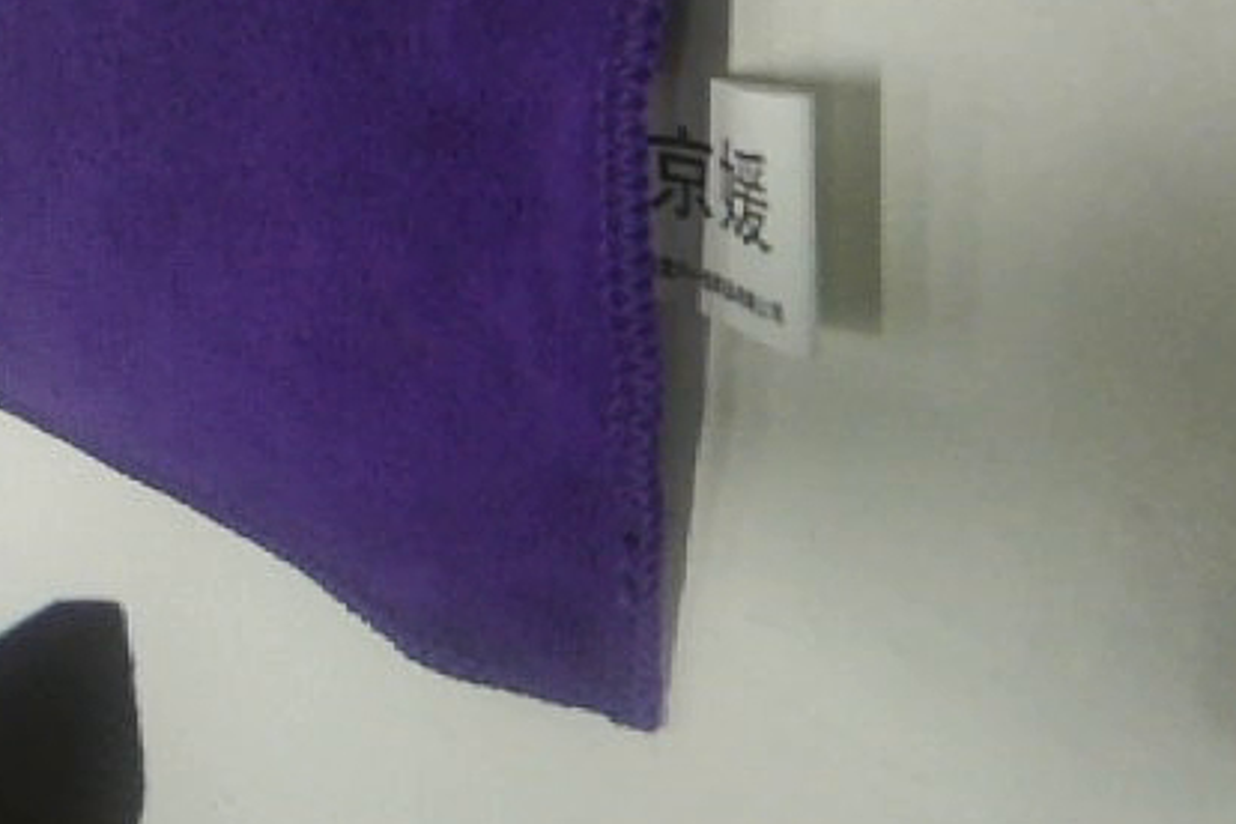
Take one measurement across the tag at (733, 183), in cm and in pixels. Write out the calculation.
Real size: about 2.3 cm
Edges: (732, 81), (736, 326)
Size in pixels = sqrt((736 - 732)^2 + (326 - 81)^2) = 245 px
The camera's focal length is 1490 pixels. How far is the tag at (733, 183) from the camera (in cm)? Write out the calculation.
Distance from the camera = focal length * real size / size in pixels = 1490 * 2.3 / 245 = 14.0 cm
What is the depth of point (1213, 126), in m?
0.111
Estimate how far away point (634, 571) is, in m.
0.155
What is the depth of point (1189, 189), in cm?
11.3
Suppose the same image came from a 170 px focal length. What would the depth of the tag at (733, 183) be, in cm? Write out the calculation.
Distance from the camera = focal length * real size / size in pixels = 170 * 2.3 / 245 = 1.6 cm
